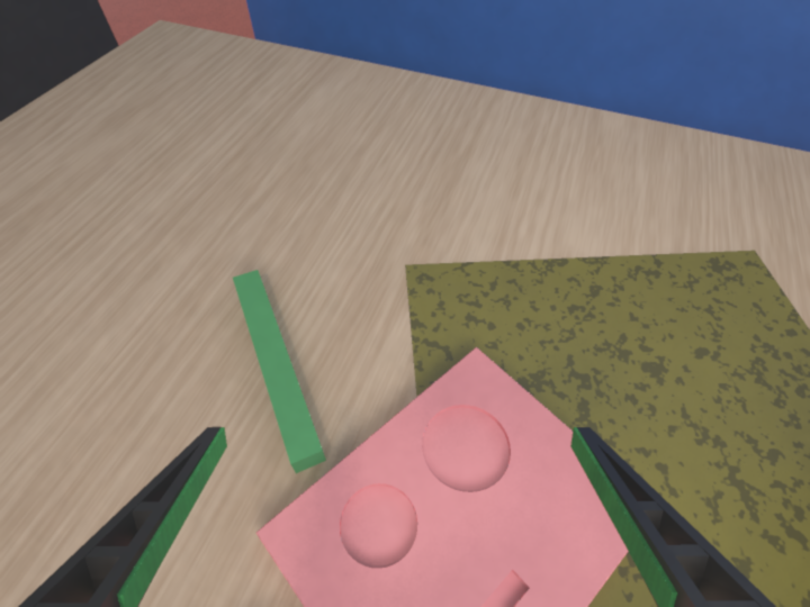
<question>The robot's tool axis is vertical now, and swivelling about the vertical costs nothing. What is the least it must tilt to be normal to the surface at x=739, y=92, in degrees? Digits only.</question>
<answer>90</answer>
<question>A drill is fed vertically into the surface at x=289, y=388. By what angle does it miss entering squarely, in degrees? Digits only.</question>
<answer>0</answer>
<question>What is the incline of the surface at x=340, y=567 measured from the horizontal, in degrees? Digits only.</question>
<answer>0</answer>
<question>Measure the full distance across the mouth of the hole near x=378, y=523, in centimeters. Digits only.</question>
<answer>3.2</answer>
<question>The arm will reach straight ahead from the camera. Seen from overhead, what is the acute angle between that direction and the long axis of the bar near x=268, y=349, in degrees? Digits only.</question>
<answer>26</answer>
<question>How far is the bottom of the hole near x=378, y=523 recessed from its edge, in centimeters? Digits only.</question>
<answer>0.4</answer>
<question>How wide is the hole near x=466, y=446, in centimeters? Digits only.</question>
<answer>4.0</answer>
